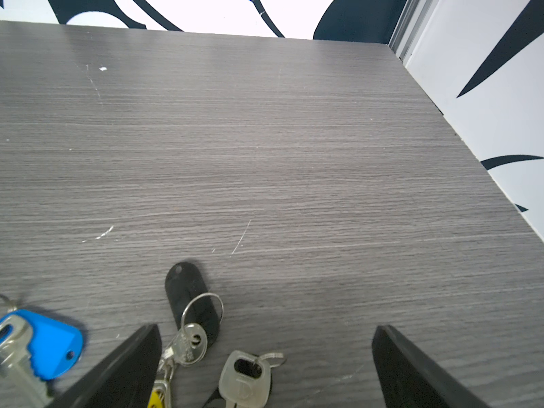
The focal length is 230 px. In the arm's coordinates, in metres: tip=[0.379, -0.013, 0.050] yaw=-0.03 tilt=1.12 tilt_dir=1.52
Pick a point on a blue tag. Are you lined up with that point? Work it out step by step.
Blue tag: at (55, 346)
Spot straight below the gripper: (271, 350)
Gap right in the picture: about -0.113 m
Gap up in the picture: about 0.000 m
Picture right, in the arm's axes = (cos(yaw), sin(yaw)) = (cos(-0.03), sin(-0.03)) = (1.000, -0.030)
Picture up, in the arm's axes = (-sin(yaw), cos(yaw)) = (0.030, 1.000)
Move = gap right * picture right + gap up * picture up = -0.113 * (1.000, -0.030) + 0.000 * (0.030, 1.000) = (-0.113, 0.003) m
Goal = tip + move = (0.379, -0.013) + (-0.113, 0.003) = (0.266, -0.010) m
Distance to move = sqrt((-0.113)^2 + 0.003^2) = 0.113 m
Lined up (within 0.02 m)? 0.113 >= 0.02, so no
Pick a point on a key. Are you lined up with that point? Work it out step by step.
Key: at (5, 361)
Spot straight below the gripper: (271, 350)
Gap right in the picture: about -0.136 m
Gap up in the picture: about -0.007 m
Picture right, in the arm's axes = (cos(yaw), sin(yaw)) = (cos(-0.03), sin(-0.03)) = (1.000, -0.030)
Picture up, in the arm's axes = (-sin(yaw), cos(yaw)) = (0.030, 1.000)
Move = gap right * picture right + gap up * picture up = -0.136 * (1.000, -0.030) + (-0.007) * (0.030, 1.000) = (-0.136, -0.003) m
Goal = tip + move = (0.379, -0.013) + (-0.136, -0.003) = (0.243, -0.016) m
Distance to move = sqrt((-0.136)^2 + (-0.003)^2) = 0.136 m
Lined up (within 0.02 m)? 0.136 >= 0.02, so no
